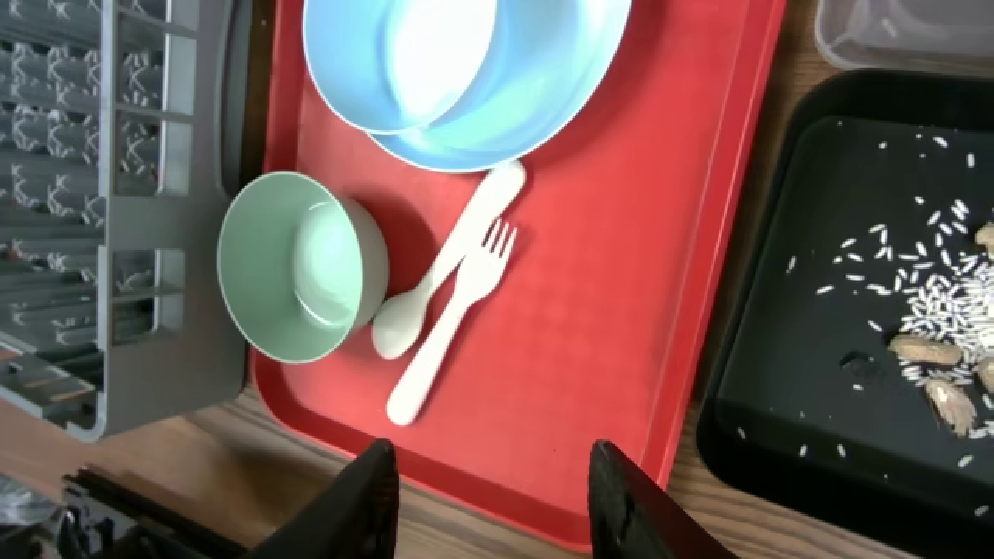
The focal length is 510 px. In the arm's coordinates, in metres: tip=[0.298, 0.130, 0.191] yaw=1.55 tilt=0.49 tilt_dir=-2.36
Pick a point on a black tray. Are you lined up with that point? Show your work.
Black tray: pixel (895, 491)
Spot straight below the gripper: (622, 310)
Error right in the image ≈ 0.129 m
Error up in the image ≈ -0.078 m
Image right, in the arm's axes = (cos(yaw), sin(yaw)) = (cos(1.55), sin(1.55)) = (0.021, 1.000)
Image up, in the arm's axes = (-sin(yaw), cos(yaw)) = (-1.000, 0.021)
Move = error right × image right + error up × image up = 0.129 × (0.021, 1.000) + (-0.078) × (-1.000, 0.021) = (0.081, 0.127) m
Goal = tip + move = (0.298, 0.130) + (0.081, 0.127) = (0.379, 0.257) m
Distance to move = √(0.081² + 0.127²) = 0.151 m
Lined up (within 0.02 m)? 0.151 ≥ 0.02, so no
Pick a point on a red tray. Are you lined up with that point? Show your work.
Red tray: pixel (570, 365)
Spot straight below the gripper: (622, 310)
Error right in the image ≈ -0.029 m
Error up in the image ≈ -0.034 m
Image right, in the arm's axes = (cos(yaw), sin(yaw)) = (cos(1.55), sin(1.55)) = (0.021, 1.000)
Image up, in the arm's axes = (-sin(yaw), cos(yaw)) = (-1.000, 0.021)
Move = error right × image right + error up × image up = -0.029 × (0.021, 1.000) + (-0.034) × (-1.000, 0.021) = (0.033, -0.030) m
Goal = tip + move = (0.298, 0.130) + (0.033, -0.030) = (0.331, 0.100) m
Distance to move = √(0.033² + (-0.030)²) = 0.045 m
Lined up (within 0.02 m)? 0.045 ≥ 0.02, so no
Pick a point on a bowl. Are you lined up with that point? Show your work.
Bowl: pixel (302, 247)
Spot straight below the gripper: (622, 310)
Error right in the image ≈ -0.225 m
Error up in the image ≈ 0.030 m
Image right, in the arm's axes = (cos(yaw), sin(yaw)) = (cos(1.55), sin(1.55)) = (0.021, 1.000)
Image up, in the arm's axes = (-sin(yaw), cos(yaw)) = (-1.000, 0.021)
Move = error right × image right + error up × image up = -0.225 × (0.021, 1.000) + 0.030 × (-1.000, 0.021) = (-0.035, -0.224) m
Goal = tip + move = (0.298, 0.130) + (-0.035, -0.224) = (0.263, -0.094) m
Distance to move = √((-0.035)² + (-0.224)²) = 0.227 m
Lined up (within 0.02 m)? 0.227 ≥ 0.02, so no
